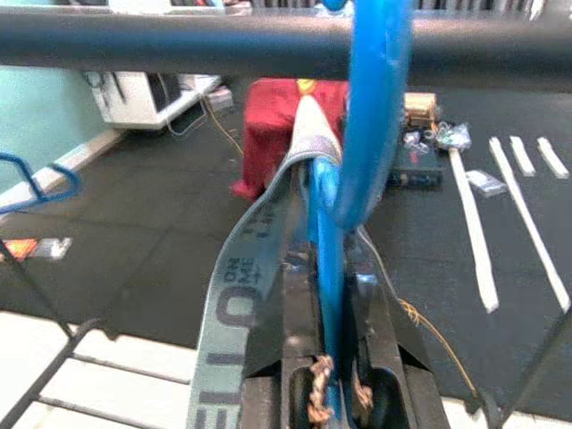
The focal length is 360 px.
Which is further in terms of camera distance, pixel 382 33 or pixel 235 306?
pixel 235 306

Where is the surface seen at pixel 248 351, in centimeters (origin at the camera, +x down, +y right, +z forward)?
(2.7, -0.7, 6.8)

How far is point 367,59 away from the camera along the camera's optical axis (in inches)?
2.21

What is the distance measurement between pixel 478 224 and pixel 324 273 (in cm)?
140.1

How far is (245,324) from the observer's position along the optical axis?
0.408 feet

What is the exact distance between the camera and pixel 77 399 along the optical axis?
91.1cm

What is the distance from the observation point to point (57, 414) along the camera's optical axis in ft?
2.93

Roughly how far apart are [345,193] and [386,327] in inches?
1.04

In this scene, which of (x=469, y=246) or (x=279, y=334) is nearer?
(x=279, y=334)

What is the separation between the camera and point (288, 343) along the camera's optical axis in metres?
0.06

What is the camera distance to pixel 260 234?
0.13 m

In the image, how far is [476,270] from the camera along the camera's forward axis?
112.3 cm

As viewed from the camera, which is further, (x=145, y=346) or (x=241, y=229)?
(x=145, y=346)

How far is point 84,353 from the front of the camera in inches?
39.15

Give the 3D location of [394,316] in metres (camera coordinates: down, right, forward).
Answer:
(0.021, 0.021, 0.069)

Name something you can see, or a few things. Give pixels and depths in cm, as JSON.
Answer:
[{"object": "hook", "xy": [371, 107], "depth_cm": 5.7}]

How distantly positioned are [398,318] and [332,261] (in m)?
0.02

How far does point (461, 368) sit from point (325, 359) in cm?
99.4
